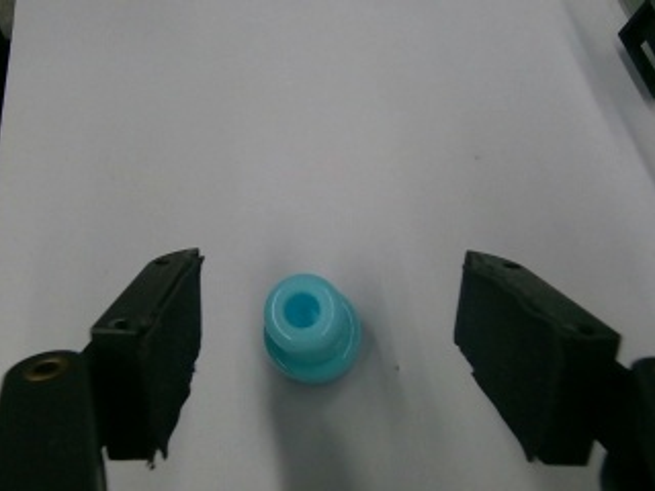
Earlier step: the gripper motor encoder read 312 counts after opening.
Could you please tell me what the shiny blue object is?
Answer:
It is a small, round, plastic-looking piece with a hole in its top and a wider rim at its base.
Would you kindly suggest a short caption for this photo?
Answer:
Robot gripper poised over a tabletop
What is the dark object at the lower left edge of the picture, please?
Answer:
A black gripper finger
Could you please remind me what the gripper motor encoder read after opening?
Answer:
312 counts
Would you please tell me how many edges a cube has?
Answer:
Twelve edges
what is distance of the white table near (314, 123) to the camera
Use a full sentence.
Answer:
The scene depth at the white table near (314, 123) is 6.3 in.
